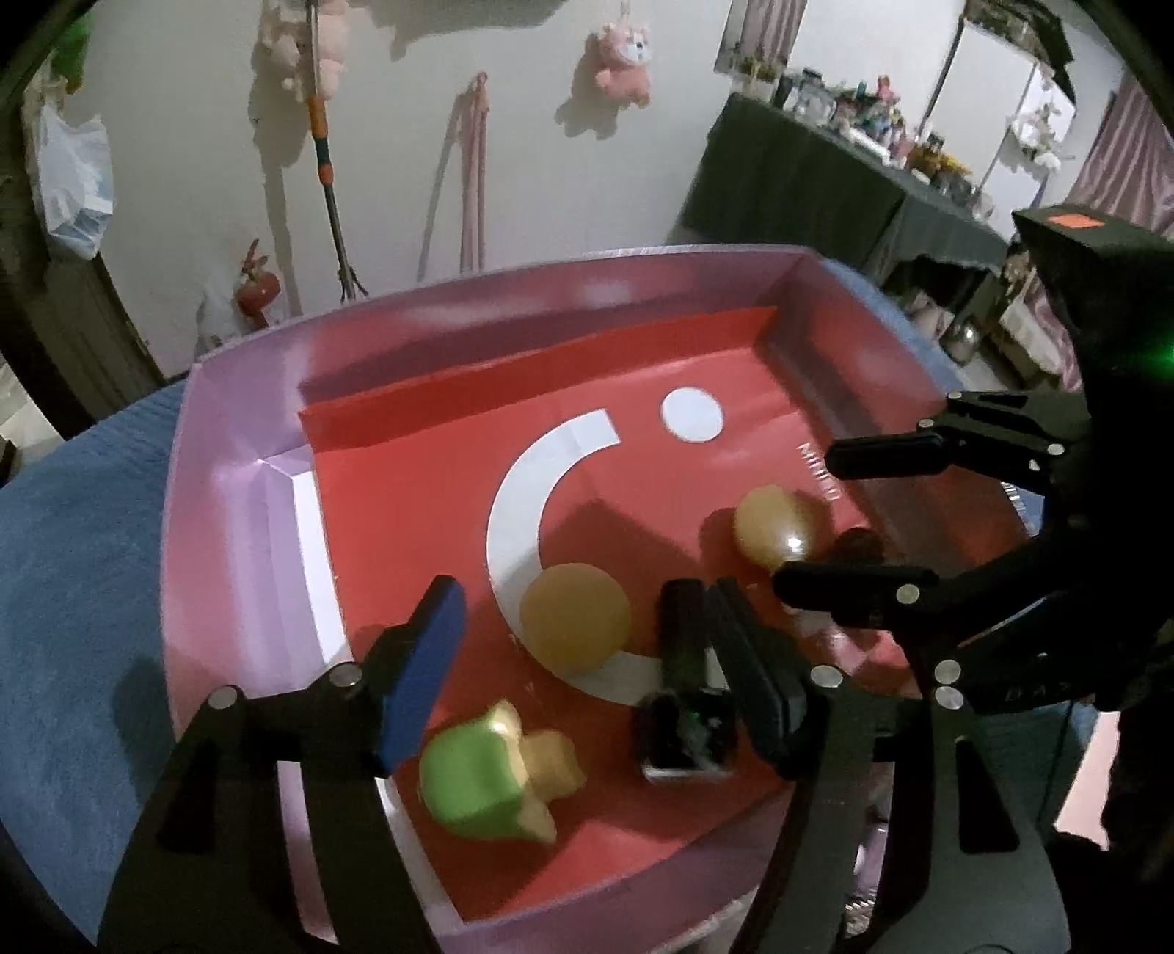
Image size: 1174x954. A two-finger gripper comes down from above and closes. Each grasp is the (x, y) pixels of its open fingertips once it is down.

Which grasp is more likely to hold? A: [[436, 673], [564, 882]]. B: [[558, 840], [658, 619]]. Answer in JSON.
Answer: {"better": "A", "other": "slips"}

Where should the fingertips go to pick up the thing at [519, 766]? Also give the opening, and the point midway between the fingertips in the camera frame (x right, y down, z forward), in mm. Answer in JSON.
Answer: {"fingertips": [[402, 731], [599, 812]], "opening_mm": 70, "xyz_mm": [-27, 99, 120]}

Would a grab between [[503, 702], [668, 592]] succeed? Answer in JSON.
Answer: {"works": false, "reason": "blocked"}

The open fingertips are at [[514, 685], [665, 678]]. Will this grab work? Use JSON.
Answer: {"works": false, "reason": "slips"}

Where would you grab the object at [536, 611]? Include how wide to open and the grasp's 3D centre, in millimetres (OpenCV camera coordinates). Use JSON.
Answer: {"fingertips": [[499, 628], [645, 618]], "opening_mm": 54, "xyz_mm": [-4, 57, 158]}

